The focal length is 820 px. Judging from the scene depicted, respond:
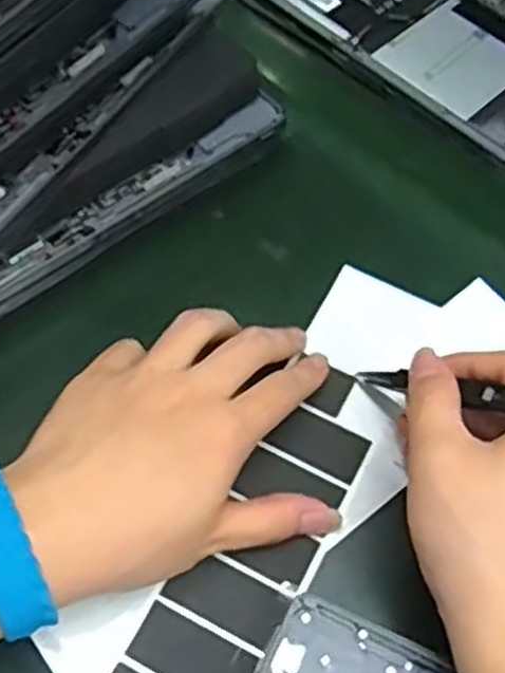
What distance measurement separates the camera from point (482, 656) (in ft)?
0.85

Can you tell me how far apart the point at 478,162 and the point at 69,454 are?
0.28 meters

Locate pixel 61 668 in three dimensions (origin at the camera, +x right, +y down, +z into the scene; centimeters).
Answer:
(-7.5, 13.0, 32.4)

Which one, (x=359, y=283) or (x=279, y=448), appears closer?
(x=279, y=448)

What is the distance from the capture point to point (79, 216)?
1.345ft

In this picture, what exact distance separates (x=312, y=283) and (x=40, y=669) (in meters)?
0.22

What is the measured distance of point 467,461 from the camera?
28.2 centimetres

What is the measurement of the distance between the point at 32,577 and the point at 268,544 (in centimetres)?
10.3

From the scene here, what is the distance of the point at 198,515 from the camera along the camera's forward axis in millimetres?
319

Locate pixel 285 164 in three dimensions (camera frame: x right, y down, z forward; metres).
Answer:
(0.018, -0.094, 0.449)

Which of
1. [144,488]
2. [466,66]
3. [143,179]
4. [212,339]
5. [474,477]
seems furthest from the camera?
[466,66]

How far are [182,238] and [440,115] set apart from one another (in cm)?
17.0

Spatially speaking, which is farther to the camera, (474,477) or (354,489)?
(354,489)

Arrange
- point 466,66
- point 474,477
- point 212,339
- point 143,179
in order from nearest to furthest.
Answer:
point 474,477, point 212,339, point 143,179, point 466,66

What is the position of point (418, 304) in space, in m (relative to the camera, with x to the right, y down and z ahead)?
(0.085, -0.016, 0.418)

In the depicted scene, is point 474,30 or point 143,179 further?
point 474,30

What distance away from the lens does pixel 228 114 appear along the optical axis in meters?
0.44

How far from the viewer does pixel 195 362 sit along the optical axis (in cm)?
35.3

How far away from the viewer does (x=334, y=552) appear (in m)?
0.35

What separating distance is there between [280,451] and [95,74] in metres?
0.19

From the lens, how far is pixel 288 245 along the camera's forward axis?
434mm

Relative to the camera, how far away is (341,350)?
405 millimetres

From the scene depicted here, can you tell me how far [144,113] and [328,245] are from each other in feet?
0.38
